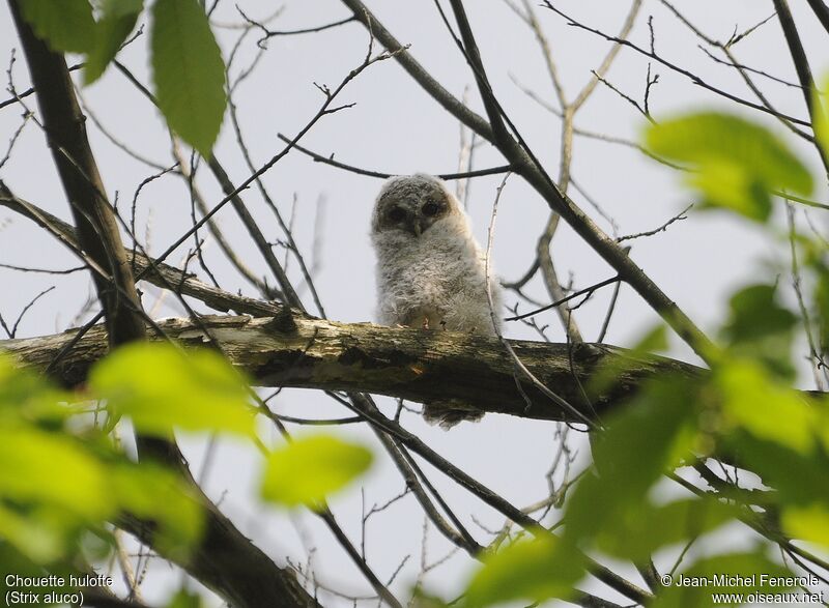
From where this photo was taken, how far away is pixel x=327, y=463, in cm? 56.9
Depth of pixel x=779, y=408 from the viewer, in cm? 57.1
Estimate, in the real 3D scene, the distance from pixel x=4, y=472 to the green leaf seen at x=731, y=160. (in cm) 36.6
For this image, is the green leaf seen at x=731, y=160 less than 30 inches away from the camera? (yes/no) yes
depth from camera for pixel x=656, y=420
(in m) 0.575
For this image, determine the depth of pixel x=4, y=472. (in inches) 22.3
